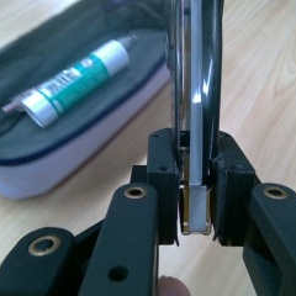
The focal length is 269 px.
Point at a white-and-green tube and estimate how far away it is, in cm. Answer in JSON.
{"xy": [75, 79], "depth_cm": 21.3}
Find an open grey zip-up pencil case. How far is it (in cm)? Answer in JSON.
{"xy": [42, 167], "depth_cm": 15.1}
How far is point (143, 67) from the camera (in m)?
0.24
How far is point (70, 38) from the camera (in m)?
0.25
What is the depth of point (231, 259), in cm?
14.4
